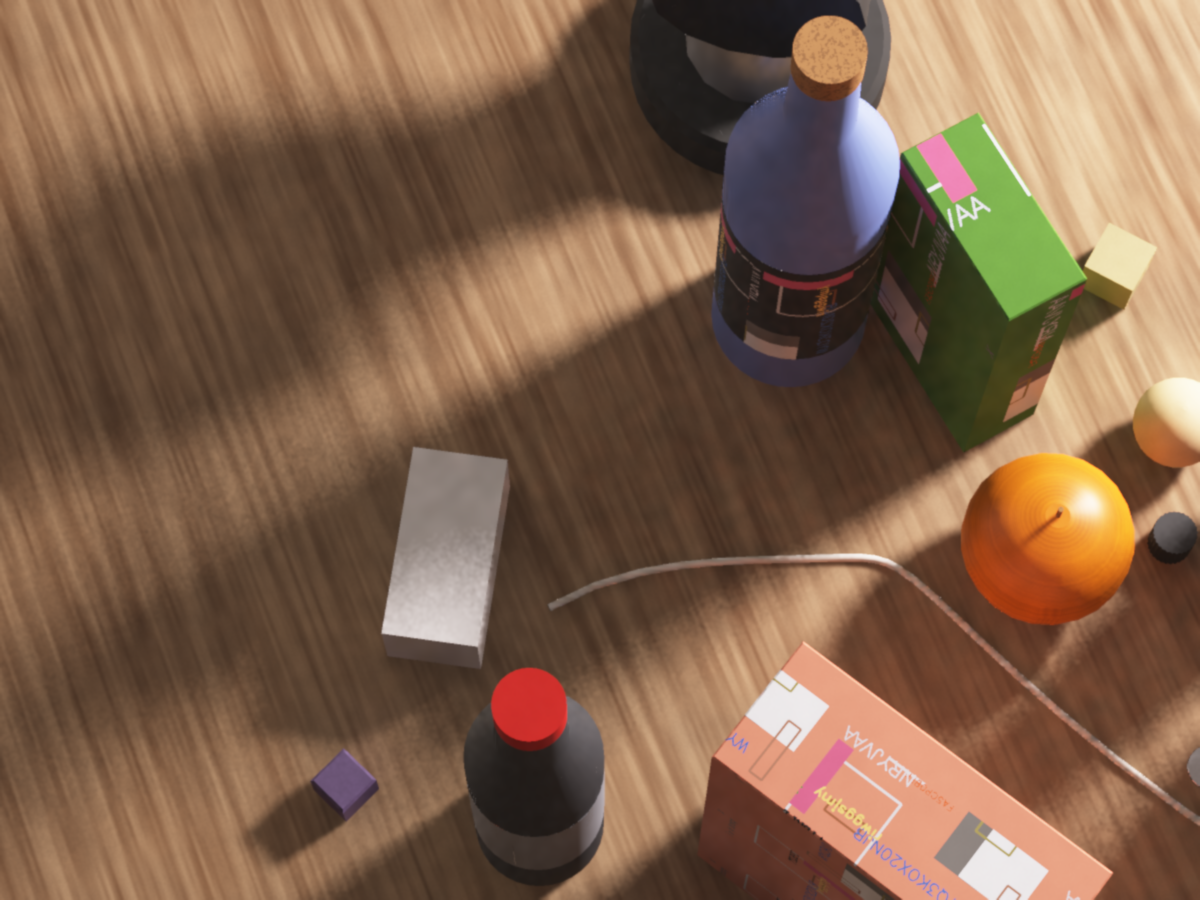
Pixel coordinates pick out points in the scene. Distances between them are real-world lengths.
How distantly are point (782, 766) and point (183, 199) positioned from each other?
18.98 inches

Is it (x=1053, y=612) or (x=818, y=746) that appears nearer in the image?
(x=818, y=746)

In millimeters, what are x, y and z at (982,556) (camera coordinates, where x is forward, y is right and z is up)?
(1481, 176, -49)

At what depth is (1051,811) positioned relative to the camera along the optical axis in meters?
1.499

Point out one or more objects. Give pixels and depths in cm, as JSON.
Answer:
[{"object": "box", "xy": [974, 282], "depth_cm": 139.9}, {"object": "block", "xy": [1117, 265], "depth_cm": 155.6}]

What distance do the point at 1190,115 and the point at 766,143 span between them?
0.335 metres

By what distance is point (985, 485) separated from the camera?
149.3 centimetres

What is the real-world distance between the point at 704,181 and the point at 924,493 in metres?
0.193

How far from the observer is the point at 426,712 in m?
1.514

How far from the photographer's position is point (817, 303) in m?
1.457

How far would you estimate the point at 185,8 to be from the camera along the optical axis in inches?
64.11

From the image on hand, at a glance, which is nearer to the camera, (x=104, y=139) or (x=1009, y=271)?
(x=1009, y=271)

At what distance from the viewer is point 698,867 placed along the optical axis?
1.491 m

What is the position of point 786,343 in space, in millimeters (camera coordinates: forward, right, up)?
(1507, 87, 50)

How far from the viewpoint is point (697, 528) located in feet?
5.060

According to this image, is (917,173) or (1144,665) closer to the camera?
(917,173)

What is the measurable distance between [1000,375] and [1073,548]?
0.282 feet

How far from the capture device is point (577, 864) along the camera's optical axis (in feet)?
4.821
